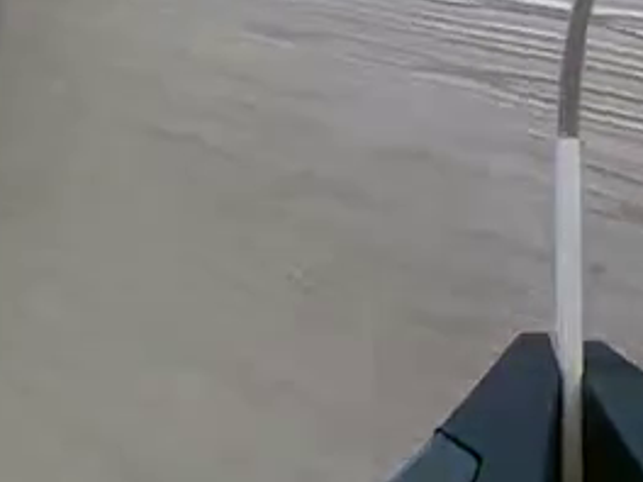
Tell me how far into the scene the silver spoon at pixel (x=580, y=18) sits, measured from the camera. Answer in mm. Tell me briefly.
151 millimetres from the camera.

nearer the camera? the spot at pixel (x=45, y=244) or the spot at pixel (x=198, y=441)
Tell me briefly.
The nearer one is the spot at pixel (x=198, y=441).

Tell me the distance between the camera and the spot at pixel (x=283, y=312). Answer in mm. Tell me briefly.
Approximately 190 millimetres.

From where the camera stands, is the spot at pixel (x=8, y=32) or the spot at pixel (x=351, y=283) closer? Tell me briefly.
That would be the spot at pixel (x=351, y=283).

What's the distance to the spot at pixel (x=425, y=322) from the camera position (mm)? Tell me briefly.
167 millimetres or so.

